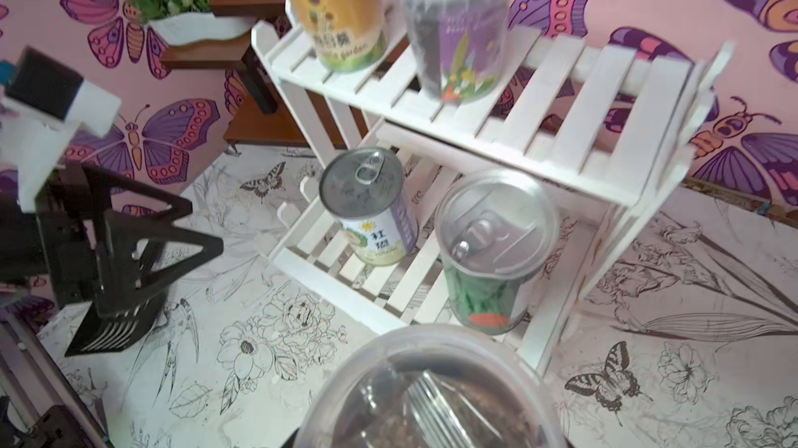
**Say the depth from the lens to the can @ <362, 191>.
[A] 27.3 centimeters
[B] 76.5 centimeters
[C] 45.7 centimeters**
A

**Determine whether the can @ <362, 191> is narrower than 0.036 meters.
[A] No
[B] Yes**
A

